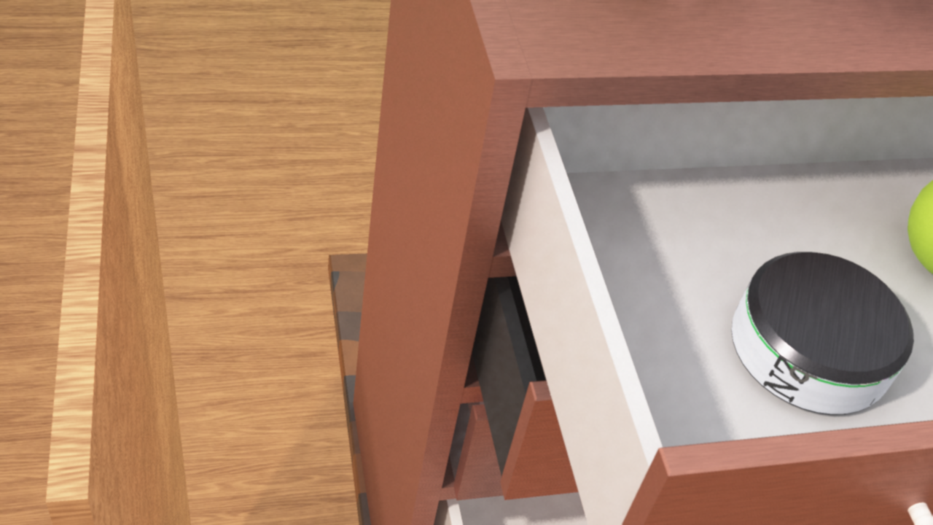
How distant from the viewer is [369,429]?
1015 mm

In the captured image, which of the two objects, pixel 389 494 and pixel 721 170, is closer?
pixel 721 170

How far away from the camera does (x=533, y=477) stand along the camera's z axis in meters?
0.62

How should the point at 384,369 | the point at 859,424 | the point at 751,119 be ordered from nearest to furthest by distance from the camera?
the point at 859,424, the point at 751,119, the point at 384,369

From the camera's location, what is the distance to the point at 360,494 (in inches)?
42.10

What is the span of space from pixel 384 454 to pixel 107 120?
0.36 m

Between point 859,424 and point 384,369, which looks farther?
point 384,369

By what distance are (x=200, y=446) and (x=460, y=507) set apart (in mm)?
1314

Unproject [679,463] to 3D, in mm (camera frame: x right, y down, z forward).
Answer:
(78, 73, 402)

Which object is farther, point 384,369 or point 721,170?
point 384,369

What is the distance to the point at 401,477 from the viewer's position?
84.3cm

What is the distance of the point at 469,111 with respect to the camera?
1.829ft

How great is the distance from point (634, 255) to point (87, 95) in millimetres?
396

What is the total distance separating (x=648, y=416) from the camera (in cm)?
43.8

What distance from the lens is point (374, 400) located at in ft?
3.19

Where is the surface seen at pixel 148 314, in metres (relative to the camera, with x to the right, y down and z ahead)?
(-0.295, 0.048, 1.024)

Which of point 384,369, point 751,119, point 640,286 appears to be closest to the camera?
point 640,286

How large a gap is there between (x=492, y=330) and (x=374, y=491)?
0.41 metres

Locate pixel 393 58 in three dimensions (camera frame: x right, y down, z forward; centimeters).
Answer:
(-5.1, -14.2, 77.2)

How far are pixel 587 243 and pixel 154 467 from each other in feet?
2.12

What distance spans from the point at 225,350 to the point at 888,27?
73.38 inches

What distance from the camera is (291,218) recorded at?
2.54m

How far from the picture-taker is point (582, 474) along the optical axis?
0.50 metres
